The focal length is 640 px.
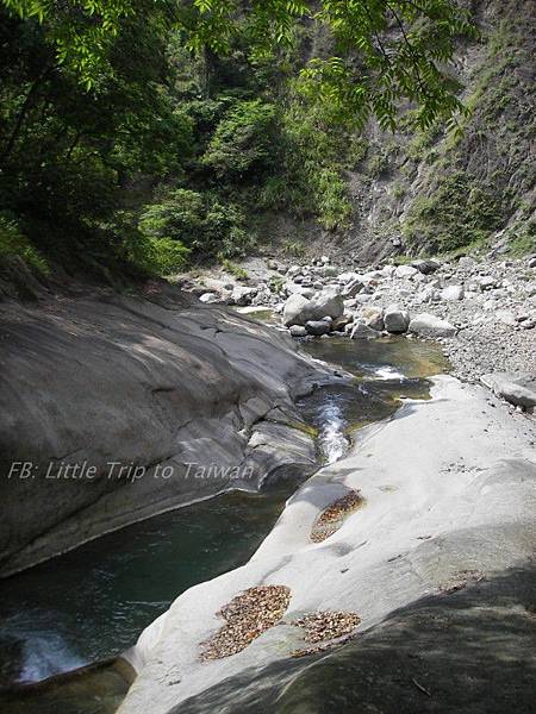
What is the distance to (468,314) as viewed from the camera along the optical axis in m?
19.7

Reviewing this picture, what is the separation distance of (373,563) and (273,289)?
67.3 ft

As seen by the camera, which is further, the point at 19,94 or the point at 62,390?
the point at 19,94

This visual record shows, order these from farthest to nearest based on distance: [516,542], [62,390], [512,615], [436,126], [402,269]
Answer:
[436,126], [402,269], [62,390], [516,542], [512,615]

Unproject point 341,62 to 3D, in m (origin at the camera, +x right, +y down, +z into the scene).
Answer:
(0.49, -1.96, 4.28)

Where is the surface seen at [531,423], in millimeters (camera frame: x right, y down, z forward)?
(4457, 1117, 10875)

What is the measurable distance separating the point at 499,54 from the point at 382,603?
32289mm

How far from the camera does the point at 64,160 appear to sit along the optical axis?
520 inches

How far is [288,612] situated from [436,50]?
175 inches

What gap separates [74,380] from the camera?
8.37m

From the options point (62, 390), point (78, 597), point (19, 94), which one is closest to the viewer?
point (78, 597)

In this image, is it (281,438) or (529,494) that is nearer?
(529,494)

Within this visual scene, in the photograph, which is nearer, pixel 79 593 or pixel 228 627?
pixel 228 627

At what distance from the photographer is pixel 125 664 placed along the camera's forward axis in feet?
17.9

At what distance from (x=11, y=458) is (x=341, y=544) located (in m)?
3.69

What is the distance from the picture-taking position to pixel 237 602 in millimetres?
5938

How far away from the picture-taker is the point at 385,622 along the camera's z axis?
4.09 metres

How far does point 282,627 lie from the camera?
5.06 meters

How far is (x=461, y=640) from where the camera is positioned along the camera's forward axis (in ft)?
11.8

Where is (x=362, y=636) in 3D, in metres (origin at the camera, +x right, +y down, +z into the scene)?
(0.57, 1.69, 3.90)

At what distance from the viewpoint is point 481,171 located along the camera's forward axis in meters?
28.8

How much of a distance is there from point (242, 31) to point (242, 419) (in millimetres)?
7302

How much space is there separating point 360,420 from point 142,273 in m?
6.18
